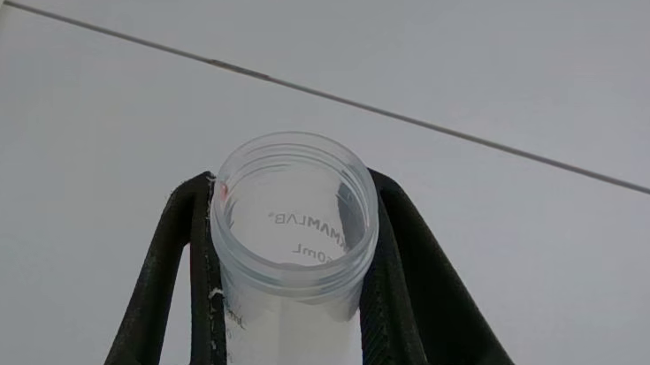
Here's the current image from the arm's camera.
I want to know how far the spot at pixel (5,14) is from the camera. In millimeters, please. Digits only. 384
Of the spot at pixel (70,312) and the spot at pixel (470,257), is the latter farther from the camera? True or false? true
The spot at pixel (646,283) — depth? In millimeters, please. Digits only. 456
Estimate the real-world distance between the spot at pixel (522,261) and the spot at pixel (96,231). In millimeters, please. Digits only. 296
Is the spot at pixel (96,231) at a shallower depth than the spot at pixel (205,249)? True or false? false
